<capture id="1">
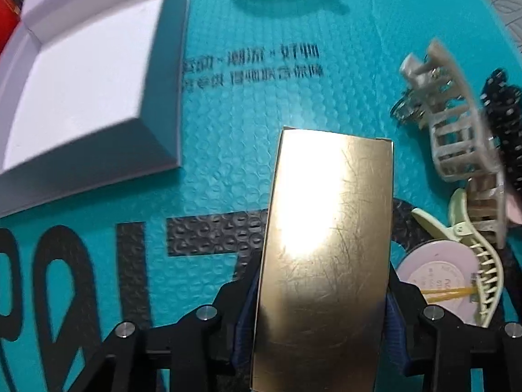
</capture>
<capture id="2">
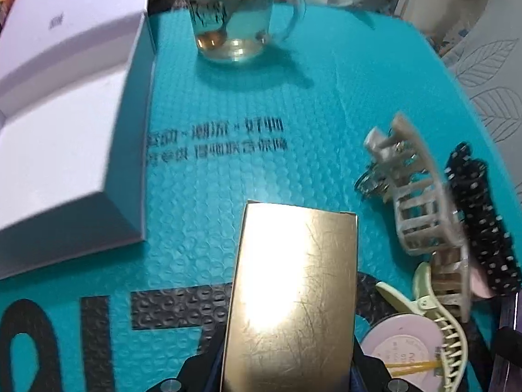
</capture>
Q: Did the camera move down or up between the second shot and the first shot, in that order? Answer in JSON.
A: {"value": "down"}
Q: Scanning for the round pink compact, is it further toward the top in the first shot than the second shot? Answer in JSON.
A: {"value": "yes"}
